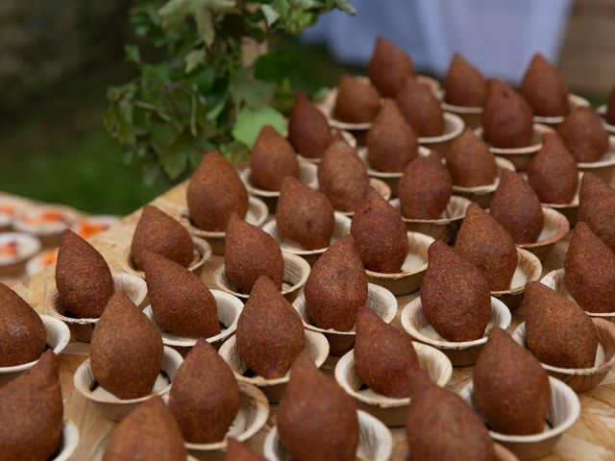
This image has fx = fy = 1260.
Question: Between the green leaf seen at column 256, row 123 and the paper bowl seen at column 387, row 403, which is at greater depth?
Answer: My answer is the green leaf.

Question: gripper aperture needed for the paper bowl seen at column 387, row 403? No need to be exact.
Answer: Probably around 70 millimeters.

